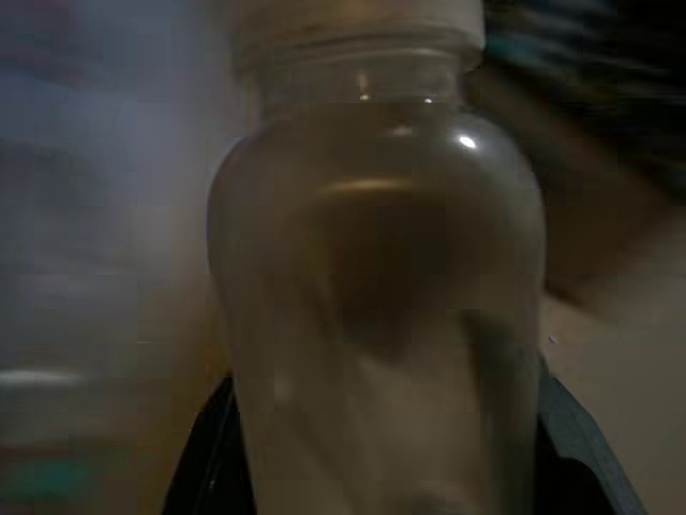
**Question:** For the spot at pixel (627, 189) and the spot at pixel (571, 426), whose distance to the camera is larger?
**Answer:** Looks like the spot at pixel (627, 189).

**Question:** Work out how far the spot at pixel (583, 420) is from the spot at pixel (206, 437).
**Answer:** About 6.3cm.

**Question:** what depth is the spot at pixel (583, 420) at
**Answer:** 7.3cm from the camera.

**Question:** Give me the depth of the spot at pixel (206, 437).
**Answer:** 7.0cm.

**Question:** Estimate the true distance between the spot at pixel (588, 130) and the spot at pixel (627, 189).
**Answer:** Somewhere around 15.6cm.

